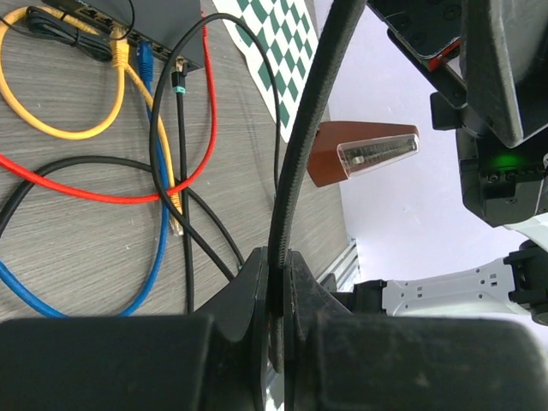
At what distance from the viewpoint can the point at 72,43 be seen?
0.278m

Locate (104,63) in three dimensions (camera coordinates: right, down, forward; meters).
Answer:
(-0.145, -0.122, 0.318)

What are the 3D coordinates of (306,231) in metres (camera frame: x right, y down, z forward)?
(0.061, 0.048, 0.680)

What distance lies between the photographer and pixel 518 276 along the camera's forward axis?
43.6 centimetres

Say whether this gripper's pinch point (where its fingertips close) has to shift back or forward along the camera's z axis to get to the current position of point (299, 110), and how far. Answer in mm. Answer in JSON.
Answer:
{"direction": "back", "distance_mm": 55}

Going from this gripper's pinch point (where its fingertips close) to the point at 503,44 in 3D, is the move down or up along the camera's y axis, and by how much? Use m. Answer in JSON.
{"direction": "up", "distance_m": 0.058}

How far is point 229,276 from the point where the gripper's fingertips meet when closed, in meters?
0.281

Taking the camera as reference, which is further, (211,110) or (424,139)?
(424,139)

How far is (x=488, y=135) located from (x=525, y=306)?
0.290 meters

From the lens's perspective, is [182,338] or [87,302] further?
[87,302]

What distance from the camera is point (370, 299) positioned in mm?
597

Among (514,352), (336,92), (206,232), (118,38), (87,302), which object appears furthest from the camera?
(336,92)

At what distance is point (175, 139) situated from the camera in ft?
1.272

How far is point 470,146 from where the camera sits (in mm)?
264

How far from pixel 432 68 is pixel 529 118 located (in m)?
0.045

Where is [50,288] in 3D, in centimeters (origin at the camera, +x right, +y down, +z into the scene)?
(-15.7, 5.8, 26.1)

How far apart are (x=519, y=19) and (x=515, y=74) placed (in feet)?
0.090

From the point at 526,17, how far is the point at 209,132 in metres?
0.378

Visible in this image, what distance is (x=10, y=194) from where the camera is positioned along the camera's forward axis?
9.58 inches

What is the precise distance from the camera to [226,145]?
1.550 feet

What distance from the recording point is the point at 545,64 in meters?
0.114

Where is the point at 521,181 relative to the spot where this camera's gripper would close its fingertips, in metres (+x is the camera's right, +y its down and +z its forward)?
(0.158, -0.034, 0.081)

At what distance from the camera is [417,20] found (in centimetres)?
14.4

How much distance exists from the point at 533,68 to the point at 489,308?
428 mm

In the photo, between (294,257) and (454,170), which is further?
(454,170)

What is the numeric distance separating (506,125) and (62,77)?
297 millimetres

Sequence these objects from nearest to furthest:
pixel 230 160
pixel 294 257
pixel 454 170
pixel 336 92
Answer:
pixel 294 257, pixel 230 160, pixel 454 170, pixel 336 92
